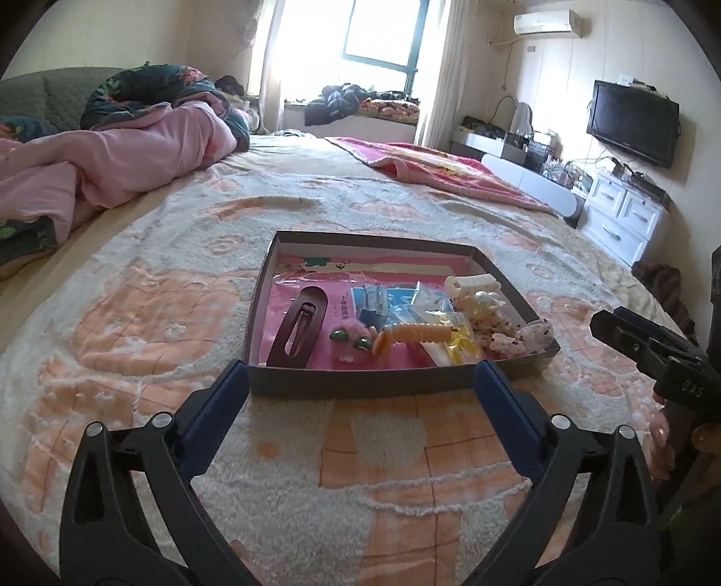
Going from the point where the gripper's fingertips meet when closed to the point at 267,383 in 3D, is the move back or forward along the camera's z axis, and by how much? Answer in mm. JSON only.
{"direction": "forward", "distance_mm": 51}

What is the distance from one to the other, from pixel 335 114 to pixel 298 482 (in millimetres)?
2856

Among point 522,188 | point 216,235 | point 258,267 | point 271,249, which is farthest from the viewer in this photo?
point 522,188

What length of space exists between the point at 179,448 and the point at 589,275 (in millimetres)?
755

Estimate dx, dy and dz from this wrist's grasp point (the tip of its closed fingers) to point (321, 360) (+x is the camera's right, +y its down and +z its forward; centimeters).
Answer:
(-3.3, 2.8, 10.1)

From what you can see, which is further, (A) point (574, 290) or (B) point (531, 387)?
(A) point (574, 290)

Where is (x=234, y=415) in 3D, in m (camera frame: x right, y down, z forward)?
(-0.047, 0.049, 0.090)

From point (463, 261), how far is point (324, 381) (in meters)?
0.309

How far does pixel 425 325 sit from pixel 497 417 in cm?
15.0

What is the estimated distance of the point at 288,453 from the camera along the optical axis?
157 mm

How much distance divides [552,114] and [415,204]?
231.6 cm

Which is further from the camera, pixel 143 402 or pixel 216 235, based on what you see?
pixel 216 235

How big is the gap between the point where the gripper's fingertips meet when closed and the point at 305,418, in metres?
0.091

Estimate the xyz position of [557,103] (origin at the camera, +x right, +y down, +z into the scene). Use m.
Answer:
(1.740, -1.617, 1.559)

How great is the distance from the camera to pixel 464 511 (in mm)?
131

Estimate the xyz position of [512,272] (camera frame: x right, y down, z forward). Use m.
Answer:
(0.273, -0.026, 0.444)

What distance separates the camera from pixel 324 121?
2357 millimetres

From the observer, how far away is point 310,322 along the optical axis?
242 mm

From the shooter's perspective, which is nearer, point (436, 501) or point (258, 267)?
point (436, 501)

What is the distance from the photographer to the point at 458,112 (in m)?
2.481

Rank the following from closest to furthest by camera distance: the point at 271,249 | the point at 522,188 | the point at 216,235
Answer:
the point at 271,249 → the point at 216,235 → the point at 522,188

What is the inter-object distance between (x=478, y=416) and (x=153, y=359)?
289mm

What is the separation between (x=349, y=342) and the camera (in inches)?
8.68

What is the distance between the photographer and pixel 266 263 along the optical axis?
0.293 m

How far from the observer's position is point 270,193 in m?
0.573

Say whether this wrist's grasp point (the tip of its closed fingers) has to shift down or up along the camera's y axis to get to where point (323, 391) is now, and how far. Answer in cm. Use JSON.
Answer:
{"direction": "down", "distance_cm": 4.1}

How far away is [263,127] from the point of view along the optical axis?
6.845 feet
